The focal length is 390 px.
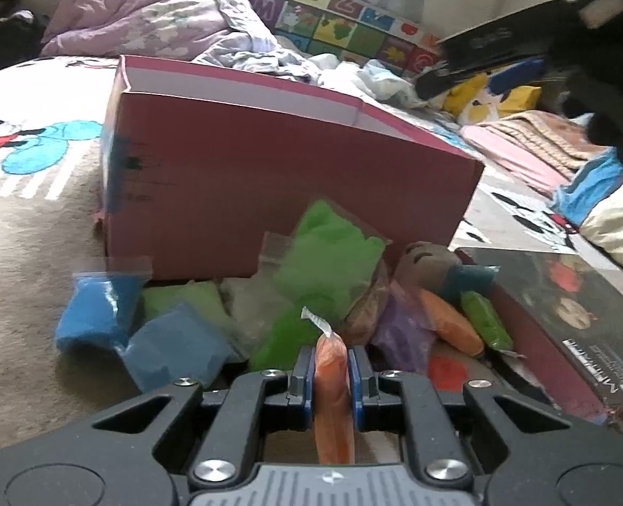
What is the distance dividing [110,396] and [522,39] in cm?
26.6

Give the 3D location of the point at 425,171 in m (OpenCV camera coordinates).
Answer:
(0.079, -0.057, 0.264)

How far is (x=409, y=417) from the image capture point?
0.257 feet

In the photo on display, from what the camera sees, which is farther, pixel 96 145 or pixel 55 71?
pixel 55 71

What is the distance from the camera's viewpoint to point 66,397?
0.141 m

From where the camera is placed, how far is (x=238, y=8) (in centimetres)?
110.7

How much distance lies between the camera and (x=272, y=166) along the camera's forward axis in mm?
210

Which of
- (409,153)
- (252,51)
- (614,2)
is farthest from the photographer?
(252,51)

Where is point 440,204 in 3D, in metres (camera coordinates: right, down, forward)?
(0.099, -0.038, 0.292)

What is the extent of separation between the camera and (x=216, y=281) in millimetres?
229

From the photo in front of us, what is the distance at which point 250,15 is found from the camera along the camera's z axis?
1.147 m

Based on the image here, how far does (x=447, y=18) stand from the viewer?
1.679 meters

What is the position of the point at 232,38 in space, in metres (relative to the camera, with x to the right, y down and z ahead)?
(-0.238, -0.631, 1.026)

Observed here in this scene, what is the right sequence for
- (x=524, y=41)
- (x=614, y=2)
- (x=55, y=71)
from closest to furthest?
(x=614, y=2) < (x=524, y=41) < (x=55, y=71)

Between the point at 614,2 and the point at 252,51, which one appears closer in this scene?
the point at 614,2

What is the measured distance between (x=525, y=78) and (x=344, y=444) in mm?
237

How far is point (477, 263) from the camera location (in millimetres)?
316

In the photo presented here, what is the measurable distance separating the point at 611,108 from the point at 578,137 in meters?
1.077

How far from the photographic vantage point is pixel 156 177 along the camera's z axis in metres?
0.186

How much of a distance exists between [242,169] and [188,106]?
0.045 m

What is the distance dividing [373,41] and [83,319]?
185.8cm

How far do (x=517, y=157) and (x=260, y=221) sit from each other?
106.5cm
